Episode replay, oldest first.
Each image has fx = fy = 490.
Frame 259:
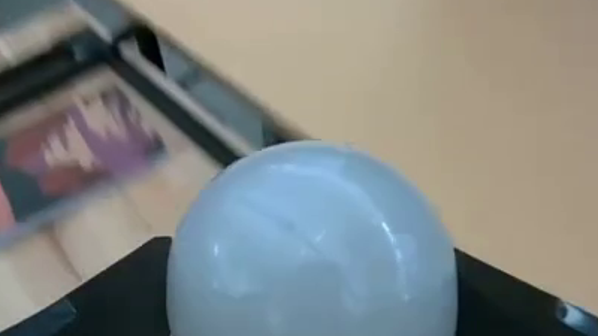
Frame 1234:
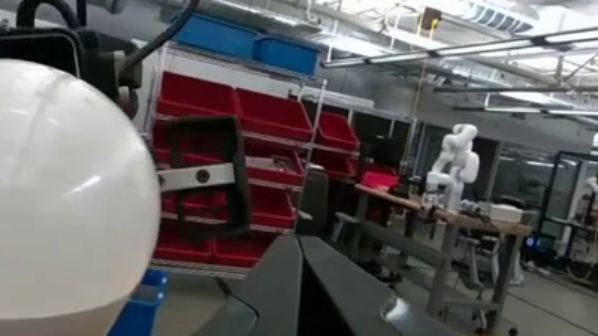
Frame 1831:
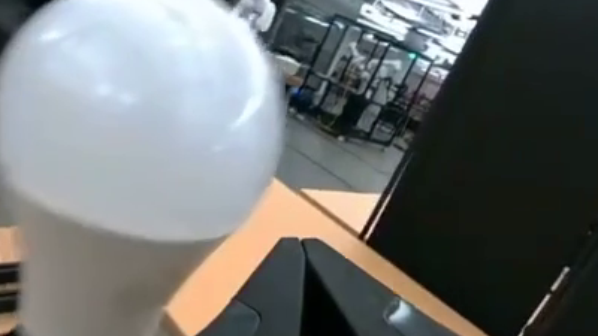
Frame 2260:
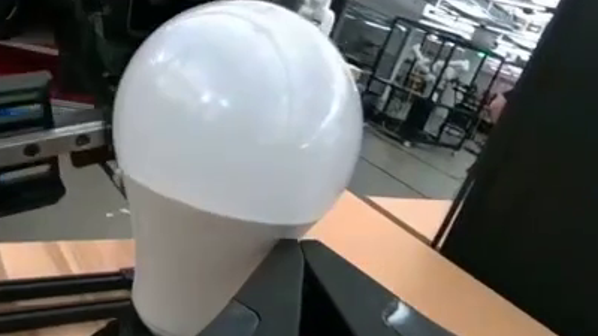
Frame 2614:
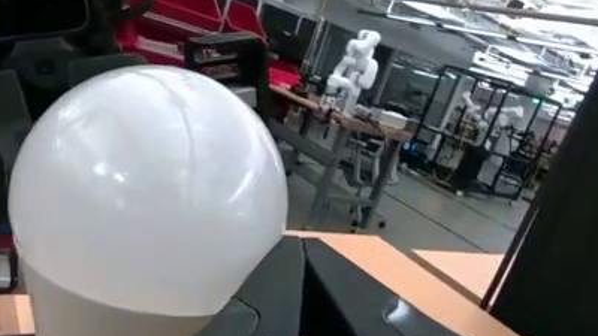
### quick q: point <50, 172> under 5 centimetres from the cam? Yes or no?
no

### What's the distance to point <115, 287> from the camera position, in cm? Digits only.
8.7

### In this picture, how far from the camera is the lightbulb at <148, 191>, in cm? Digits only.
9.1

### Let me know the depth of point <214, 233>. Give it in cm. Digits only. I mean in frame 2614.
9.4

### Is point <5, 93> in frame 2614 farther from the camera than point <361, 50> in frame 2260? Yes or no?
no

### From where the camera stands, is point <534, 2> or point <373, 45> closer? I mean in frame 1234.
point <534, 2>

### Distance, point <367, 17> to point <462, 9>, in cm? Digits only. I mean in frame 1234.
91.9

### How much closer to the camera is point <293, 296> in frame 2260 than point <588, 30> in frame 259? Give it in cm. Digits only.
55.2

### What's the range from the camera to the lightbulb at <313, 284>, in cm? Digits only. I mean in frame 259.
7.6

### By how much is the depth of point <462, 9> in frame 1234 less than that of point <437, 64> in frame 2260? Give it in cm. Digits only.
166.7

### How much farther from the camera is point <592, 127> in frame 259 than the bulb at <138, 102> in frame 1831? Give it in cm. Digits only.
42.4

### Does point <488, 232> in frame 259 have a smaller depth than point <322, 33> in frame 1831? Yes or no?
yes

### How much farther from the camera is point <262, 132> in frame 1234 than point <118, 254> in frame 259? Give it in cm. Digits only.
294.1

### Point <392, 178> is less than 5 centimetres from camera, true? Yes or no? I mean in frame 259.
no

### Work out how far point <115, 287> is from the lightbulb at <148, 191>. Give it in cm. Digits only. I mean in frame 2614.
1.9

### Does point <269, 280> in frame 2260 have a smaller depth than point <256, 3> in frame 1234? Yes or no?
yes

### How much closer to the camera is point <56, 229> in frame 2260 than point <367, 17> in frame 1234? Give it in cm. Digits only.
284.0

